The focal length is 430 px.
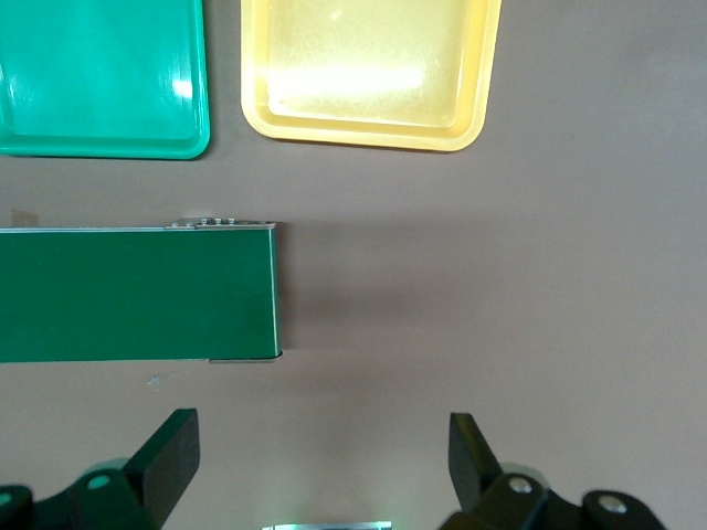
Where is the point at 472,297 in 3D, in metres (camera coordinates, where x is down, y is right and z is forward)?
(0.040, 0.150, 0.555)

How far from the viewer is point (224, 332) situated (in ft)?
1.57

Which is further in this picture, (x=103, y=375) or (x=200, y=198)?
(x=103, y=375)

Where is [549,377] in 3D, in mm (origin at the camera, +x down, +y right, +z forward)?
(153, 269, 592)

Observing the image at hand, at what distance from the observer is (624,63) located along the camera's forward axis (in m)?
0.48

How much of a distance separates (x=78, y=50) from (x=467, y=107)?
428 millimetres

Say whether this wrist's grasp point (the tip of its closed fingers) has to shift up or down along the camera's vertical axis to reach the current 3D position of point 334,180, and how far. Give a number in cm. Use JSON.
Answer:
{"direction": "up", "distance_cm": 16.2}

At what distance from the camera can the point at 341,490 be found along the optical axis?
0.63 m

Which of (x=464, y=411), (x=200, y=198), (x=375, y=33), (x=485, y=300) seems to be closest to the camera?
(x=375, y=33)

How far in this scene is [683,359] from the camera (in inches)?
23.33

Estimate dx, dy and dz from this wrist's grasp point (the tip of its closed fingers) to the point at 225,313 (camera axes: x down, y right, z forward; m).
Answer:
(-0.009, -0.134, 0.310)

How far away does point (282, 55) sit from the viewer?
0.47 metres

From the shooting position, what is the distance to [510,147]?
50.5 centimetres

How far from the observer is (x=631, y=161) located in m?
0.52

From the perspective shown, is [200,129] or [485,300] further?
[485,300]

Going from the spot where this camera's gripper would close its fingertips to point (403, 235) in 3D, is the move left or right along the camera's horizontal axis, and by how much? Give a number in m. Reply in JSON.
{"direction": "right", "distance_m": 0.069}

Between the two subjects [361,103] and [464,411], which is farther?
[464,411]

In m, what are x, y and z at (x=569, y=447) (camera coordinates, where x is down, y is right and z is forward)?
(0.267, 0.315, 0.626)

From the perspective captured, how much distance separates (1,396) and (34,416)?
48 mm

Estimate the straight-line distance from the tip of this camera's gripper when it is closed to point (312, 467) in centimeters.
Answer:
51.2

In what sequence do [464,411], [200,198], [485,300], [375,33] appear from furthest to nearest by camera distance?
[464,411]
[485,300]
[200,198]
[375,33]

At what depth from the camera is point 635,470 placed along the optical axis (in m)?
0.64

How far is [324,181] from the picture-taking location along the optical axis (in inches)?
19.97

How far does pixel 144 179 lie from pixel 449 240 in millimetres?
372

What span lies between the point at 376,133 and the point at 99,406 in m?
0.51

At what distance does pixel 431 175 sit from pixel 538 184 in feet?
0.44

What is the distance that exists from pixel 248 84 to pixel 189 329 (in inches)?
10.82
